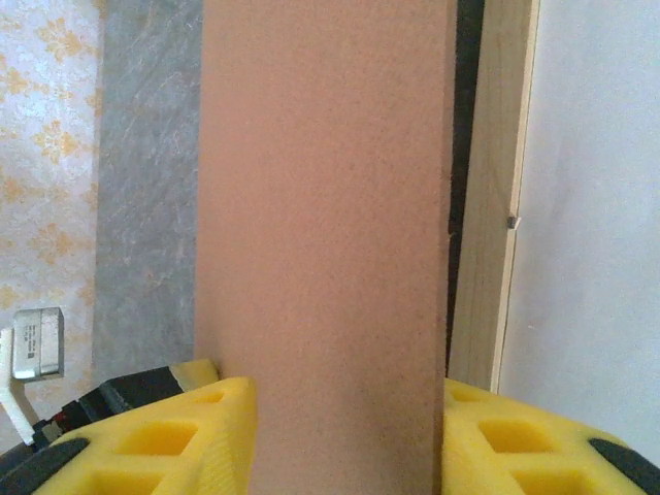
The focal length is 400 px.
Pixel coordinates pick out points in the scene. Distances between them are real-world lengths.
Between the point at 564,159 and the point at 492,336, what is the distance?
0.252ft

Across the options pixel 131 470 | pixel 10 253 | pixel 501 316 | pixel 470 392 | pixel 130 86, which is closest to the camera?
pixel 131 470

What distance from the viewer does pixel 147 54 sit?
424 millimetres

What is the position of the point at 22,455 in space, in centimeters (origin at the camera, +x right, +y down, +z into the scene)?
(-17.5, 11.9, 22.5)

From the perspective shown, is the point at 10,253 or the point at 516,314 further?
the point at 10,253

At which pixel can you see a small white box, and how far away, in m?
(36, 355), 0.243 m

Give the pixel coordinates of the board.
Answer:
(324, 205)

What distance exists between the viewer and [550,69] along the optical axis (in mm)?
157

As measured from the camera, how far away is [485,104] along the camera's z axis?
174 millimetres

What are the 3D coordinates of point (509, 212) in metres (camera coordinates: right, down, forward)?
(0.073, -0.013, 0.166)

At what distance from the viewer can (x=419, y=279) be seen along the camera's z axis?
0.244ft

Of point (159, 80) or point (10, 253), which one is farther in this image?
point (10, 253)

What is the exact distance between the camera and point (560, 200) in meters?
0.15

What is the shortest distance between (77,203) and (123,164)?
0.592ft

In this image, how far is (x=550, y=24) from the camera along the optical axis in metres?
0.16

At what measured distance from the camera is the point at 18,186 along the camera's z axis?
53.5cm

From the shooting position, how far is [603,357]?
0.470 feet

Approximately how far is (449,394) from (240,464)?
4.4 centimetres

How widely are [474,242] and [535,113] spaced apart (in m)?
0.06
